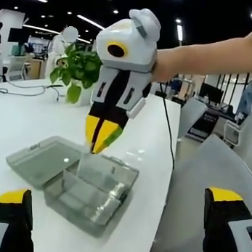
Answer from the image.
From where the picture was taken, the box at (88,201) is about 23.5 centimeters away.
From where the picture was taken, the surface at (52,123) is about 49.0 centimeters away.
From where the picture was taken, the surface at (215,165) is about 29.1 centimeters away.
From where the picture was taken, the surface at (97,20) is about 436.9 centimeters away.
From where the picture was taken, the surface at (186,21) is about 339.8 centimeters away.
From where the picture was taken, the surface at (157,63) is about 22.1 centimeters away.
